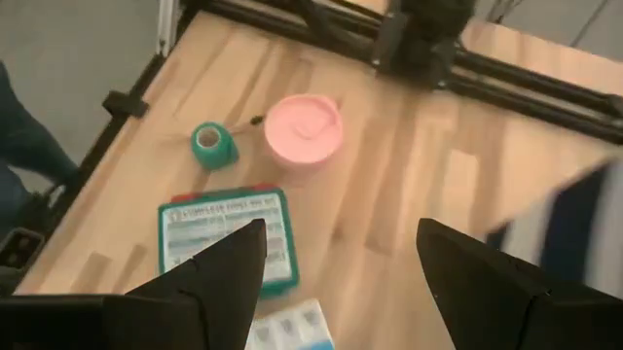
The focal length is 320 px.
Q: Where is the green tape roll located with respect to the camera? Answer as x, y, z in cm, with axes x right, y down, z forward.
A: -12.7, -4.1, 40.7
